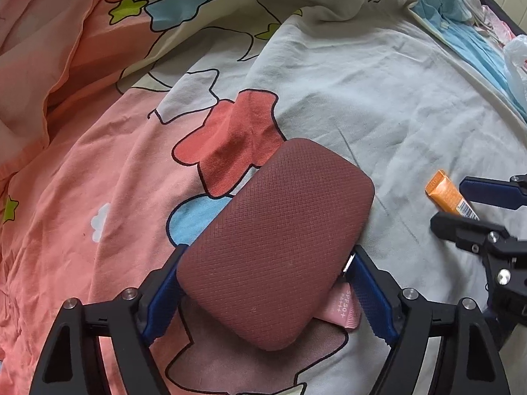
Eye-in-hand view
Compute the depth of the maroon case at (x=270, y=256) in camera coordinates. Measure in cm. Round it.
Around 9 centimetres.
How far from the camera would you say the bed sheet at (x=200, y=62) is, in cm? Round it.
Around 17 centimetres.
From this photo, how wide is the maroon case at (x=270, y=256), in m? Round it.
Around 0.06 metres.
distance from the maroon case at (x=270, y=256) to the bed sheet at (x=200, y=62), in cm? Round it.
Around 17 centimetres.
